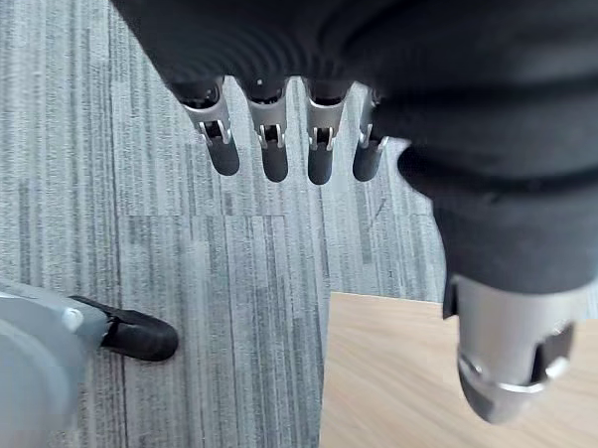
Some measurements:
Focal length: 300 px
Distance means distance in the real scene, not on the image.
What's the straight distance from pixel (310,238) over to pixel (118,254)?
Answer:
Approx. 36.9 cm
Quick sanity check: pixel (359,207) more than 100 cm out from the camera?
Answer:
No
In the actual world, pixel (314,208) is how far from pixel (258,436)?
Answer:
Approx. 47.8 cm
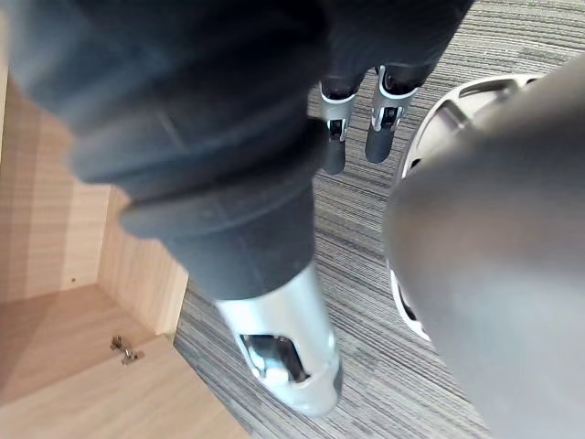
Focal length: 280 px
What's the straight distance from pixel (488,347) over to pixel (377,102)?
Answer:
Approx. 12.5 cm
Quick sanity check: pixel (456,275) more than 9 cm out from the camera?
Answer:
No
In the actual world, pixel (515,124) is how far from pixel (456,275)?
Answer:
Approx. 5.5 cm
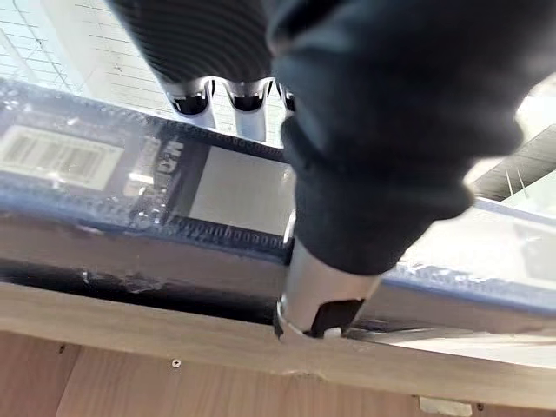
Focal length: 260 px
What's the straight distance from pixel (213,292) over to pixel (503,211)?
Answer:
Approx. 12.5 cm
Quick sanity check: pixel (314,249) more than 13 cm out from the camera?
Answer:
No
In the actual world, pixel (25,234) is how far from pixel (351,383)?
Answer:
Approx. 16.1 cm
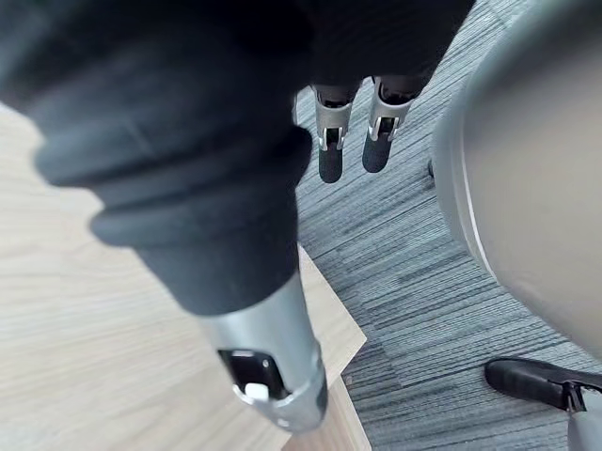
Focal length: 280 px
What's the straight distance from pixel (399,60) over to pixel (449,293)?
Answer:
Approx. 57.3 cm
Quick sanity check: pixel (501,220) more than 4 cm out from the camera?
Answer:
Yes
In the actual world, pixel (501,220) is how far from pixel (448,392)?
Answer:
Approx. 58.9 cm
